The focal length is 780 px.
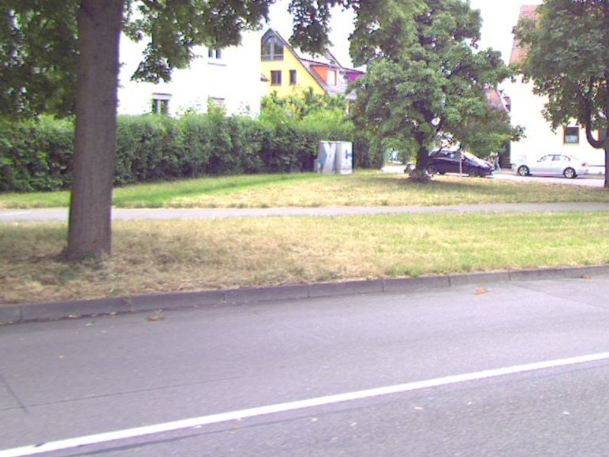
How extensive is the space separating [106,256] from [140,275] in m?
0.98

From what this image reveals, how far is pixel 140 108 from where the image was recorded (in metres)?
24.4

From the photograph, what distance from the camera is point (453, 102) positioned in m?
28.2

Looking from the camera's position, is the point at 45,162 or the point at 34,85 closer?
the point at 34,85

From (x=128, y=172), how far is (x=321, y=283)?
17142 mm

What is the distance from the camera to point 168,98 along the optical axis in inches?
1218

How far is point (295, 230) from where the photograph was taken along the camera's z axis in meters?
13.0

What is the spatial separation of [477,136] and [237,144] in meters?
9.08

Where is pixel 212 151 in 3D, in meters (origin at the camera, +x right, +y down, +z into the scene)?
(-3.32, -2.74, 28.60)

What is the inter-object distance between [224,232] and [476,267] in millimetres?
3985

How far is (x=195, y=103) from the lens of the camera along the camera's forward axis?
106 ft

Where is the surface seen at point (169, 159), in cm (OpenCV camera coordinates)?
(-439, -223, 2600)

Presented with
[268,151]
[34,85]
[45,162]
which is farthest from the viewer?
[268,151]

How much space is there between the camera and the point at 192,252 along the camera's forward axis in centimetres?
987

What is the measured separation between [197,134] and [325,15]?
54.1 feet

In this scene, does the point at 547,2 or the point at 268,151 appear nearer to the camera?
the point at 547,2

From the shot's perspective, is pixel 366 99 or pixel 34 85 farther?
pixel 366 99

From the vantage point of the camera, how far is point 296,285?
8.89m

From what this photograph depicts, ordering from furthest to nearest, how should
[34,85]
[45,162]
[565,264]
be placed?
1. [45,162]
2. [34,85]
3. [565,264]

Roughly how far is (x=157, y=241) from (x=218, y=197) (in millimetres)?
11322

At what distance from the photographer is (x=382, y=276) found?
31.2ft

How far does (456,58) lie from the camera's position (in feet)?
98.1

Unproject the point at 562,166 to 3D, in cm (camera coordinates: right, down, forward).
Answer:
(1561, -355, 4562)
